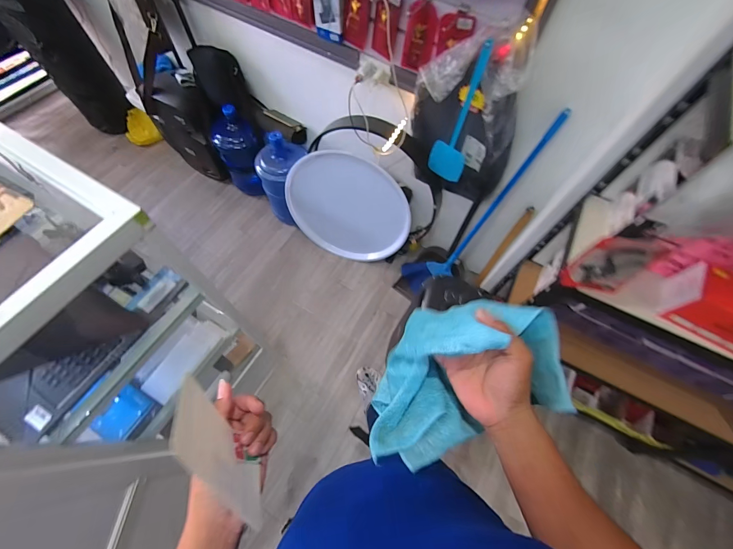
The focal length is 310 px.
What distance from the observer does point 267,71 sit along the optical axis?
1.291 m

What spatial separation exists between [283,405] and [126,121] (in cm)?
186.0

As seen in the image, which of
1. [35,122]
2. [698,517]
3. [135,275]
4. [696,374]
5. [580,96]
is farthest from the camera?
[35,122]

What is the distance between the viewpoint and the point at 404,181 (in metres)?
1.365

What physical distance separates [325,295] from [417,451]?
3.880ft

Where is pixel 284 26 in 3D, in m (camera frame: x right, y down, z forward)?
(-0.269, -0.816, 1.021)

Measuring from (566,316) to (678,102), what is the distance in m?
0.626

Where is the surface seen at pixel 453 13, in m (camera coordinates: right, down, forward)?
(0.209, -0.632, 0.751)

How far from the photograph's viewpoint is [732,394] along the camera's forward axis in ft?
2.919

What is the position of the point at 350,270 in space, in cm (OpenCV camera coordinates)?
(-8.1, -2.1, 156.0)

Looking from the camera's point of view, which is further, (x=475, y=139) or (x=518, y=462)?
(x=475, y=139)

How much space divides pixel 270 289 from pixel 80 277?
3.676ft

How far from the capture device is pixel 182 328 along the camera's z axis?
0.839m

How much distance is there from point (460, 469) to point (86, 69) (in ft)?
8.415

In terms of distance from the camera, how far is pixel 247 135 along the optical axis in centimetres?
144.9

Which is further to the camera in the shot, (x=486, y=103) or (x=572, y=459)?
(x=572, y=459)

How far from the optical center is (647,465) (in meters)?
1.217

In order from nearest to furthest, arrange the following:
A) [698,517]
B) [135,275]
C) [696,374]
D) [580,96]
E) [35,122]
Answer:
[135,275]
[580,96]
[696,374]
[698,517]
[35,122]

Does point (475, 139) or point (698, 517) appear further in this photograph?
point (698, 517)

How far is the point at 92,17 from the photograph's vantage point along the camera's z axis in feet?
4.976

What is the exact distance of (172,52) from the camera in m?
1.407

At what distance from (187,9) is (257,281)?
43.41 inches

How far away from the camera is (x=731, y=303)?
1.870 feet
